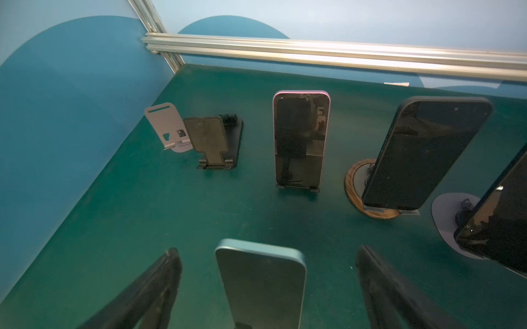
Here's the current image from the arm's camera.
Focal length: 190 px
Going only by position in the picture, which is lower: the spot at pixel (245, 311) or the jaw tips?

the spot at pixel (245, 311)

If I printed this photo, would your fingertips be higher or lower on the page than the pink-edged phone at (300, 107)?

lower

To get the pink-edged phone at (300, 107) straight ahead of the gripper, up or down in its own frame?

up

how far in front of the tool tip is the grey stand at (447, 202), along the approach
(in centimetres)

14.8cm

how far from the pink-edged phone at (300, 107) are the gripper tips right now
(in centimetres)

17.9cm

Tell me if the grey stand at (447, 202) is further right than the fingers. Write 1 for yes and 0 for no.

1

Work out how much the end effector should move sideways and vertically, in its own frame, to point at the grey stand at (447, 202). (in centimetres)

right by 27.3cm, then down by 10.1cm

